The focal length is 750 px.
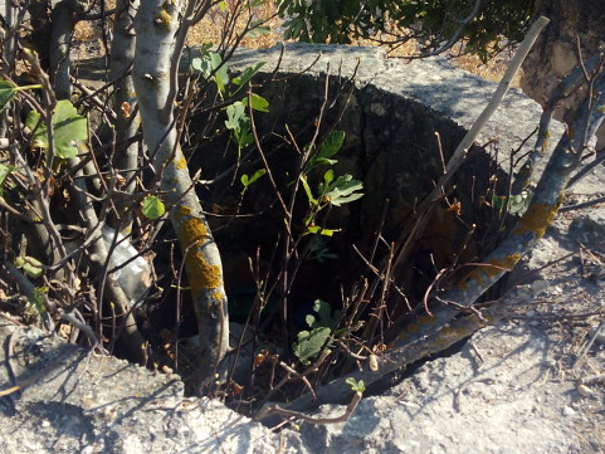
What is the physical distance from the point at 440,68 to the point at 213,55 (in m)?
1.05

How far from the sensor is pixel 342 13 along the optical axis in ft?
12.9

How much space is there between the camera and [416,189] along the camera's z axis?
8.79ft

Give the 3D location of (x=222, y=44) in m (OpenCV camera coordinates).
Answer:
(-0.23, -0.52, 2.17)

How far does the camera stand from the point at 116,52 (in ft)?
6.86

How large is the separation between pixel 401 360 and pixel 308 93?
1.26m

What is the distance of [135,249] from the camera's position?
2.20 metres

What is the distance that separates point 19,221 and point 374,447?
4.13 feet

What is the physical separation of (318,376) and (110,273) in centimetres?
68

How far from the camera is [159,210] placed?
1.55 metres

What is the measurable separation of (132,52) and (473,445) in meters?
1.38

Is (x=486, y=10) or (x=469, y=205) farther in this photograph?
(x=486, y=10)

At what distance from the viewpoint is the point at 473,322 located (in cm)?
178

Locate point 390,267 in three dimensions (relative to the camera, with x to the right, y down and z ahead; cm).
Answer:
(23, 11, 196)

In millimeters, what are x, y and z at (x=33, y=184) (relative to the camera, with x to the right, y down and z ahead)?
(-567, -89, 1592)

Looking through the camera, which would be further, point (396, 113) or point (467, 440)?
point (396, 113)

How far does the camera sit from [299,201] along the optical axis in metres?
2.86

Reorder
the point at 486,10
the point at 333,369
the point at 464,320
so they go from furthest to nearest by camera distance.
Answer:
1. the point at 486,10
2. the point at 333,369
3. the point at 464,320

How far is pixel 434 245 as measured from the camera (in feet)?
8.92

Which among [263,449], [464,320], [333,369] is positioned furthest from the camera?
[333,369]

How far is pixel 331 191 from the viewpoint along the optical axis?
1.90 meters

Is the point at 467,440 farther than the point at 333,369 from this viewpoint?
No

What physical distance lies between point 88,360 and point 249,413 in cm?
57
